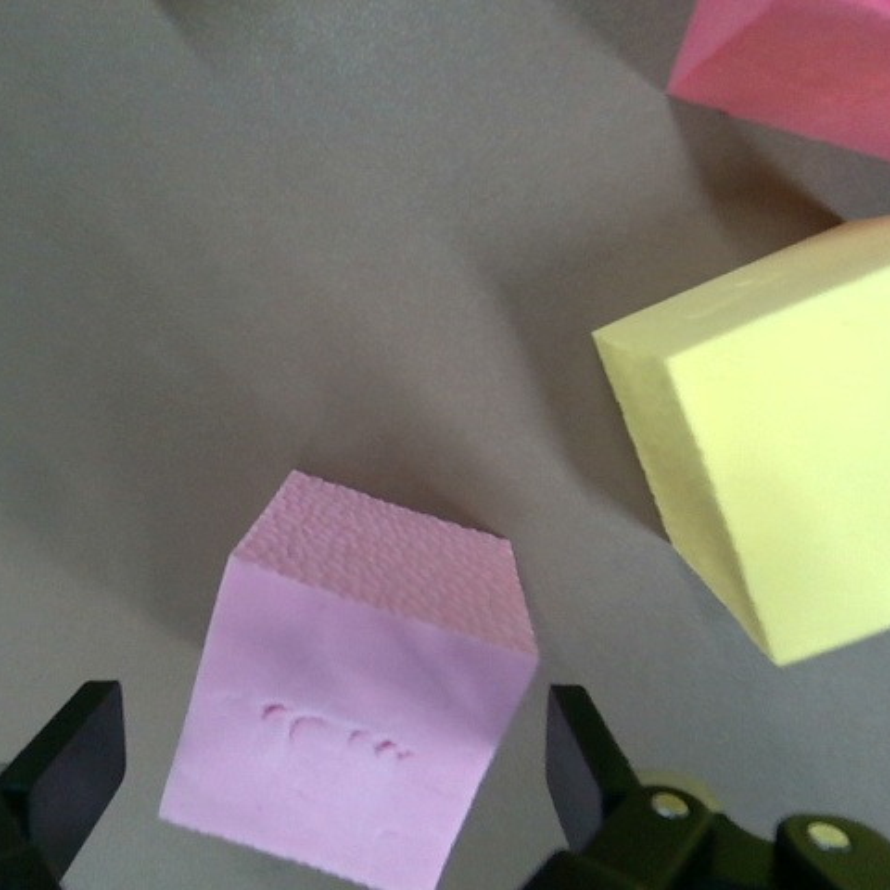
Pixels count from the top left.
Relative to the gripper, the yellow block at (792, 390) is on the right.
The pale pink block at (364, 675) sits 3.6 centimeters from the gripper's fingertips.
